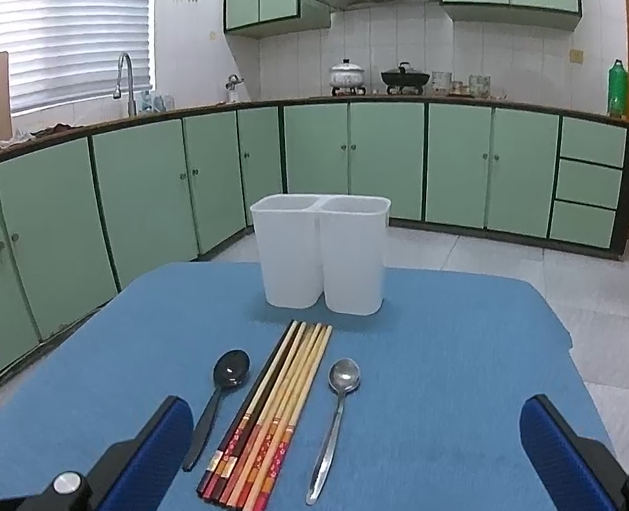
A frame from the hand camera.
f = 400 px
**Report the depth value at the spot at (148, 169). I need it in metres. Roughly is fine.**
~1.60 m.

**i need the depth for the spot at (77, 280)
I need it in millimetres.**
~1378 mm.

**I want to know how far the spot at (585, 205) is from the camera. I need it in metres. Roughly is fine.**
~1.72 m.

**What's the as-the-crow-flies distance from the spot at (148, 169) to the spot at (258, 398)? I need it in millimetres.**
~1535 mm.

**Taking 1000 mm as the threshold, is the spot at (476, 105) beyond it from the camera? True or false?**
True.

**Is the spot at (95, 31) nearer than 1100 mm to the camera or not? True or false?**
False.

